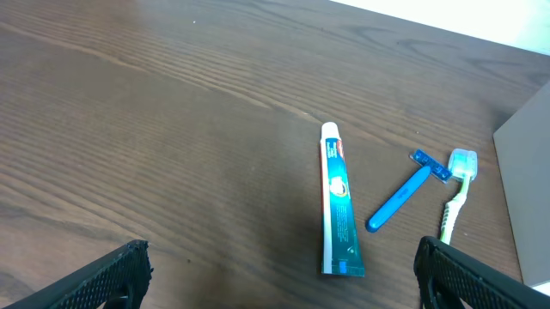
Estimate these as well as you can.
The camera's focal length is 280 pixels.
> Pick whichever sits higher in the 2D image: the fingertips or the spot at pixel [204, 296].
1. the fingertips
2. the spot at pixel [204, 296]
1. the fingertips
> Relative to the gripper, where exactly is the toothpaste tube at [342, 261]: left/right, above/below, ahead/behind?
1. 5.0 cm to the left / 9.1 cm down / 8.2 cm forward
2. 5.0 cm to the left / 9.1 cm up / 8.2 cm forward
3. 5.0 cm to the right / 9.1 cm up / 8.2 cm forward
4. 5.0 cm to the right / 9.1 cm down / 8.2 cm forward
4. 5.0 cm to the right / 9.1 cm down / 8.2 cm forward
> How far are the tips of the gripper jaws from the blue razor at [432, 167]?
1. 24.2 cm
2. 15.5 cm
1. 24.2 cm
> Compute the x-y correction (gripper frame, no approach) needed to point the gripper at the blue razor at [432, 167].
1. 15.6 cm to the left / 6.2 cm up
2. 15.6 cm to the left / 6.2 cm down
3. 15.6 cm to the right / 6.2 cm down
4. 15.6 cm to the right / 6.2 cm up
3. 15.6 cm to the right / 6.2 cm down
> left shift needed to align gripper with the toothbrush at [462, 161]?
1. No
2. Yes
1. No
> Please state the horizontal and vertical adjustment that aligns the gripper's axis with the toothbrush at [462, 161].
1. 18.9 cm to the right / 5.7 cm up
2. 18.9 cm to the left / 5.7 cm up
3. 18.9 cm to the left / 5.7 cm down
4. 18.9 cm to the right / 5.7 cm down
4. 18.9 cm to the right / 5.7 cm down
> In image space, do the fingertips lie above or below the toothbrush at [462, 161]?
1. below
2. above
1. below
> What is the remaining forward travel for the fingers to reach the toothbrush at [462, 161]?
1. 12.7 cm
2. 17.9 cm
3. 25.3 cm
2. 17.9 cm
